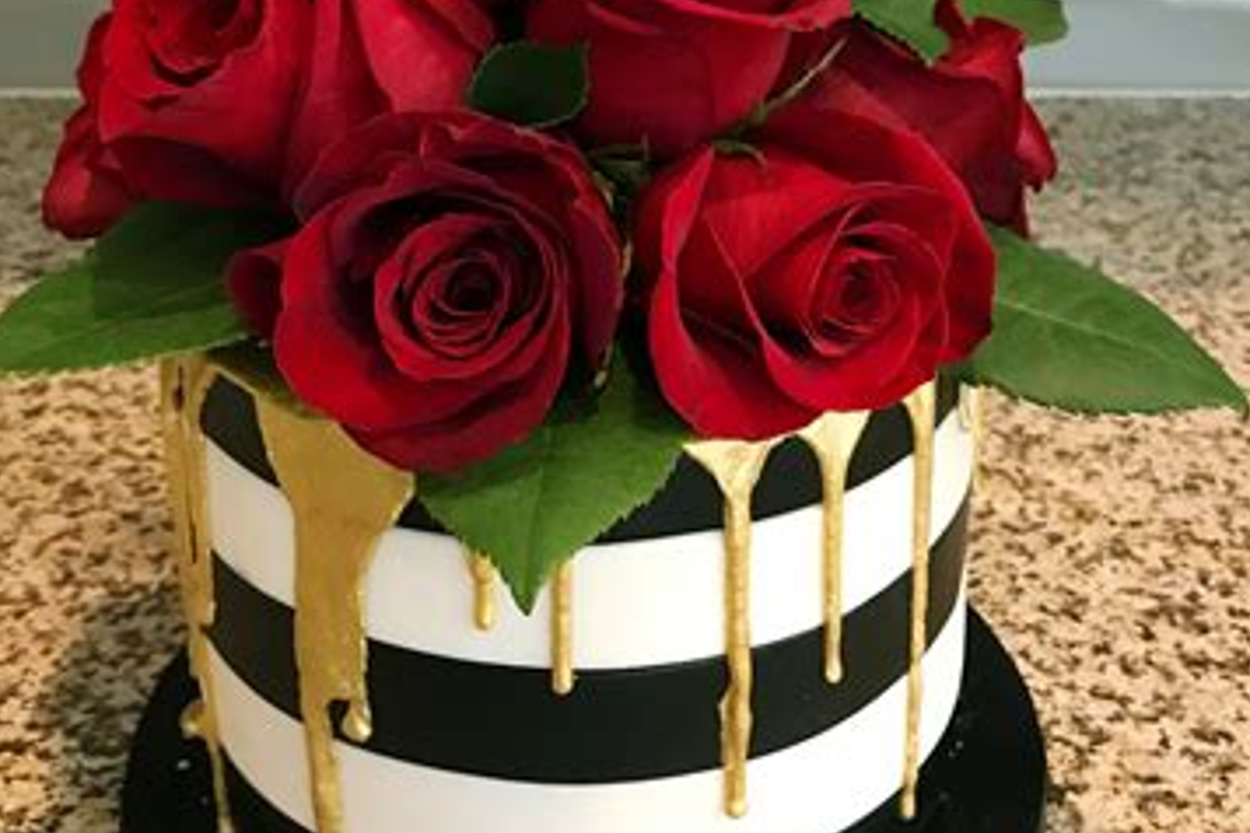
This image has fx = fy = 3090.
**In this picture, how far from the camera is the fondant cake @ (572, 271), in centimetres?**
57.6

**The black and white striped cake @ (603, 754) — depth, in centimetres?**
62.2

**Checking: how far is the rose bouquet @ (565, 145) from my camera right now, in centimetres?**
58.2

